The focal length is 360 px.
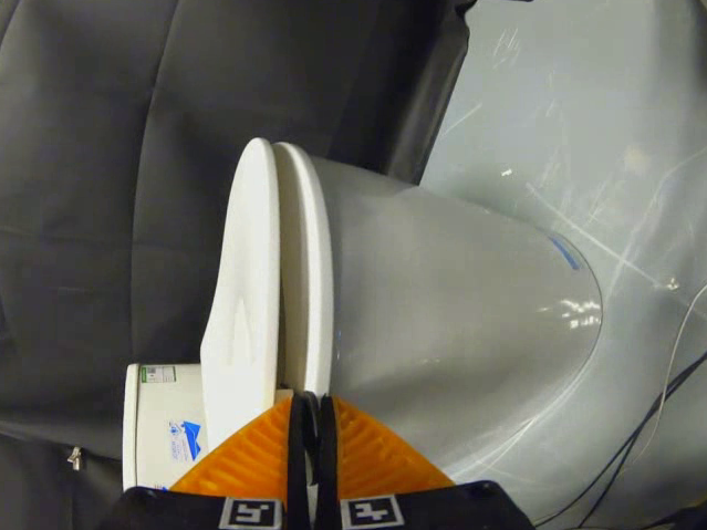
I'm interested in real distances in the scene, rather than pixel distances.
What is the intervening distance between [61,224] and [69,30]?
44.6cm

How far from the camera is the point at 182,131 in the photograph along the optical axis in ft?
1.816

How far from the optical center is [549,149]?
0.414m

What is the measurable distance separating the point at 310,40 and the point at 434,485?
71.2 cm

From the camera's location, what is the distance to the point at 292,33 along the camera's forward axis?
0.520 m

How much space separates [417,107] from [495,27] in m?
0.262

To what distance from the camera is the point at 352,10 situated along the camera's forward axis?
527 millimetres

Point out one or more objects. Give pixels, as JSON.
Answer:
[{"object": "toilet lid", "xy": [245, 288]}, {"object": "seat", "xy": [307, 270]}]

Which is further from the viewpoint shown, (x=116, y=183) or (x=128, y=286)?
(x=128, y=286)

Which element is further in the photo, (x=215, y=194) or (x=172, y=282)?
(x=172, y=282)

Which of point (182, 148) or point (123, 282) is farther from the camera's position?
point (123, 282)

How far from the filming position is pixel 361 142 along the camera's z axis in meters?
0.690

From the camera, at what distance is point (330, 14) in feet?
1.703

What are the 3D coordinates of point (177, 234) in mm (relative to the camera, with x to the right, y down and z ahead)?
(-347, -70, 656)

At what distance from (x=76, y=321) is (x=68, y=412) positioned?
18.39 inches

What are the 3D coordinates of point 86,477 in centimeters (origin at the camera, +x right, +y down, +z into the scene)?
(-94.1, 92.1, 82.6)

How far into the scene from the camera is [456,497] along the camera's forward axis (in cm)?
6.8

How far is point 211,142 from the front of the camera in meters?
0.586
